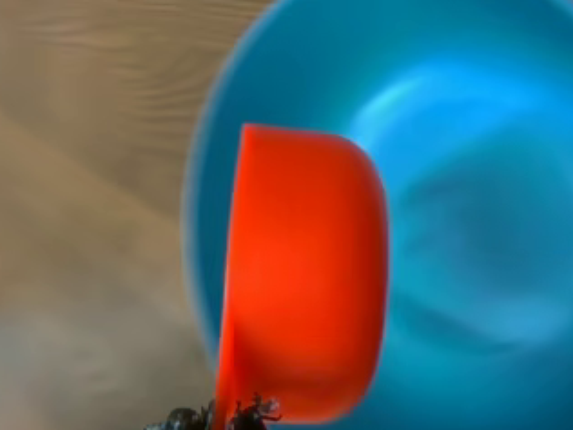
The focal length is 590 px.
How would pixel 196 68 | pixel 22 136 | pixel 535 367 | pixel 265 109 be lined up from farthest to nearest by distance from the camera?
pixel 22 136, pixel 196 68, pixel 265 109, pixel 535 367

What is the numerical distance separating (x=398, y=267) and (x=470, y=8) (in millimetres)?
106

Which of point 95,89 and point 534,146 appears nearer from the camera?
point 534,146

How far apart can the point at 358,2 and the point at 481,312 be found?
11.9cm

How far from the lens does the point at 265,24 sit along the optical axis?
0.666ft

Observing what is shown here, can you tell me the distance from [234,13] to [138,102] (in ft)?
0.39

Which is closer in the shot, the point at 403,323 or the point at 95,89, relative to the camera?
the point at 403,323

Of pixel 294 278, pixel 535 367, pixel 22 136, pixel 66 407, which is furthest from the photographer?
pixel 22 136

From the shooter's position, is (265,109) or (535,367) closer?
(535,367)

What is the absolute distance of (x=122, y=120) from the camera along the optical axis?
0.47 metres

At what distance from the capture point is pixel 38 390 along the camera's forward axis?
58.9 cm

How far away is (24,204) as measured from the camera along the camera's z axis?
0.61 m

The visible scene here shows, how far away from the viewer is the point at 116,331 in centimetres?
47.8

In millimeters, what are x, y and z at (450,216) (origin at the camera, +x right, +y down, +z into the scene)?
(62, 1, 231)

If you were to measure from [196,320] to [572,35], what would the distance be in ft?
1.02

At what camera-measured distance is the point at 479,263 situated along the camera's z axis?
0.22m

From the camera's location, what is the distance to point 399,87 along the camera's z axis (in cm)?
23.4

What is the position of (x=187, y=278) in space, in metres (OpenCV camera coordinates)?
(-0.070, 0.045, 0.408)

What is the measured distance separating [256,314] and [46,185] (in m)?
0.53

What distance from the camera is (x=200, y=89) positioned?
39.7 centimetres

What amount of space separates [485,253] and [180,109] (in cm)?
25.7

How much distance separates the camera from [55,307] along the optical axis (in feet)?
1.83

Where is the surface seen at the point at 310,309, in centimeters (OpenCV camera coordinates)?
(0.4, 1.7, 10.5)
